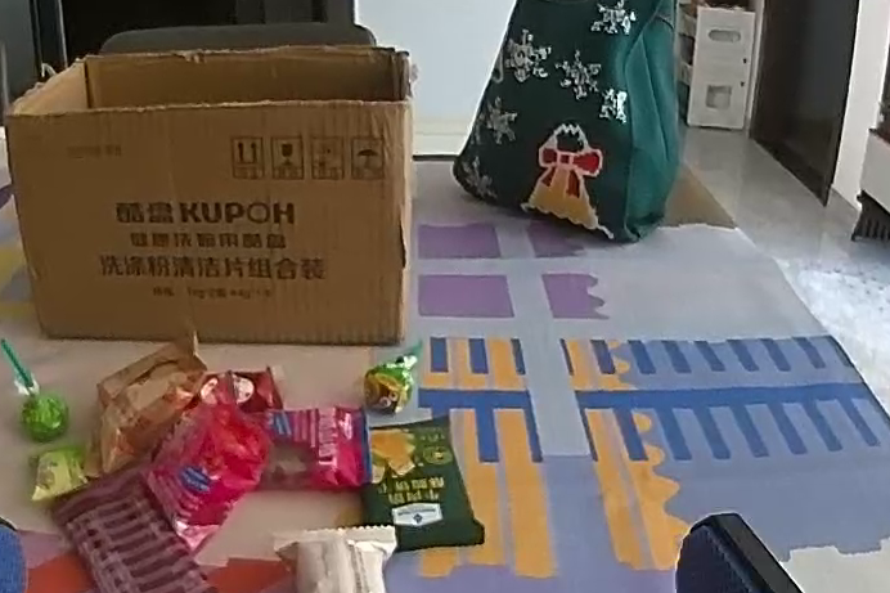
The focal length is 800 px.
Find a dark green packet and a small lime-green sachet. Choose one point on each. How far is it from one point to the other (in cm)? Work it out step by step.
Dark green packet: pixel (416, 499), depth ≈ 32.9 cm
Small lime-green sachet: pixel (59, 471), depth ≈ 34.2 cm
Offset across the image ≈ 16.2 cm
Depth offset = 34.2 − 32.9 = 1.3 cm
Distance = √(offset across the image² + depth offset²) = √(16.2² + 1.3²) = 16.3 cm
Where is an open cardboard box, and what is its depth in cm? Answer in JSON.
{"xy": [220, 201], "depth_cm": 42.2}
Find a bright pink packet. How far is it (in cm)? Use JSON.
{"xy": [214, 474], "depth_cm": 31.5}
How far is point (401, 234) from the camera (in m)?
0.43
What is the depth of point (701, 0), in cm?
327.4
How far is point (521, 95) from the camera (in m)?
0.58
